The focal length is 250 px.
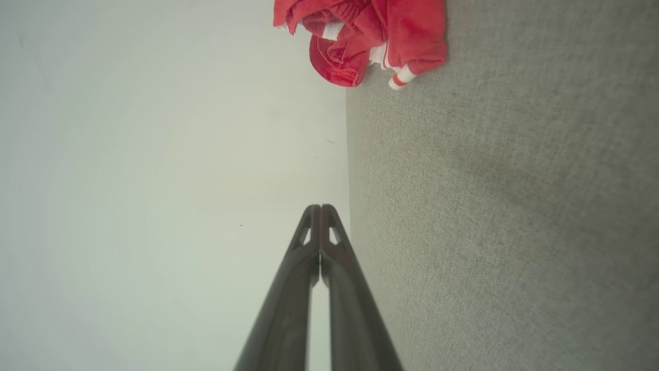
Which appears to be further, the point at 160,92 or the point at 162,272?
the point at 162,272

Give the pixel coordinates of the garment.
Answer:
(363, 36)

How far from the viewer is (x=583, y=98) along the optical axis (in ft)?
0.290

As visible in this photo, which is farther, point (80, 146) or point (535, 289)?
point (80, 146)

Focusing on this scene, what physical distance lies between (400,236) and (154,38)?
1.566ft

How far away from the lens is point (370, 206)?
0.326 metres

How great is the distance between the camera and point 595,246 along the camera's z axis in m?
0.090

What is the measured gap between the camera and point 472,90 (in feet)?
0.452

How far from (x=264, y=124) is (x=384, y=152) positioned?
312mm

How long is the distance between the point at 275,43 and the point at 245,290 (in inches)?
25.00

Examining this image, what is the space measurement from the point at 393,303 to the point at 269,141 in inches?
14.76

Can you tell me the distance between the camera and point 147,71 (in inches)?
16.65

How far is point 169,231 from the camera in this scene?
58.8cm

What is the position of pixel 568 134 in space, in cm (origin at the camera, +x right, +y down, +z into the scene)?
(9.3, -1.9, 9.5)

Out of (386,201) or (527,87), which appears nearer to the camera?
(527,87)

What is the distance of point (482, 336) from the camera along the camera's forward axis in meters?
0.152

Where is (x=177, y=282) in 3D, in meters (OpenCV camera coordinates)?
(-0.397, 0.262, 0.663)

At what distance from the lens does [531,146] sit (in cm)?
11.0
